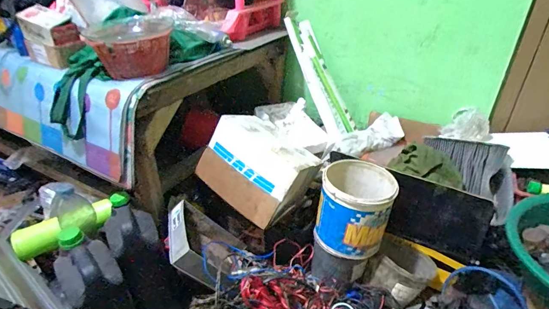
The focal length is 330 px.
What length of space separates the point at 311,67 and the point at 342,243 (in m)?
0.601

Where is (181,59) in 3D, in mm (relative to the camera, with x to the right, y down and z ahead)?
(-245, -250, 857)

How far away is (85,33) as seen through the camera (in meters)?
0.745

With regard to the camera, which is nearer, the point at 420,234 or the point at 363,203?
the point at 363,203

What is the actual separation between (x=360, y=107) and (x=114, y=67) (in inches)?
32.72

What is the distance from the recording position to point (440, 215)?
84.8 centimetres

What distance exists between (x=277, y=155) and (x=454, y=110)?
23.59 inches

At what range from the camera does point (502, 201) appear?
35.47 inches

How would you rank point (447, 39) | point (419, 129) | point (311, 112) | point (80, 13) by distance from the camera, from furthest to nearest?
point (311, 112), point (419, 129), point (447, 39), point (80, 13)

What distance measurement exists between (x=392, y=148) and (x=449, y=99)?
0.739 ft

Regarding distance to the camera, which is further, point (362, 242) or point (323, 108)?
point (323, 108)

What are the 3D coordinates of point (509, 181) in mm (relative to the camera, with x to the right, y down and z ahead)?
(614, 72, 895)

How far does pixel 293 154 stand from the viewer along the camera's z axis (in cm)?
87.6

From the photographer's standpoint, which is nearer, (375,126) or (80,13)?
(80,13)

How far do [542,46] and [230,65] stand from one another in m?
0.871

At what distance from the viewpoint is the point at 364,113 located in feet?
4.167

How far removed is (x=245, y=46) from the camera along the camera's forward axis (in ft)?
3.384

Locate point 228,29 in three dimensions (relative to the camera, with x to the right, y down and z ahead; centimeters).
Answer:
(-13.9, -38.1, 100.3)

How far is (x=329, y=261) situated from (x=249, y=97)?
0.631 meters

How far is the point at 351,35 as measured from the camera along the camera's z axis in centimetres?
110.2

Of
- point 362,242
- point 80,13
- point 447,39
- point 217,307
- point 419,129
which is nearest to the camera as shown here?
point 217,307

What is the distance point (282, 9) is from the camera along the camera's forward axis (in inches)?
45.50

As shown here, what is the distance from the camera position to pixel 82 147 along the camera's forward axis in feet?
2.657
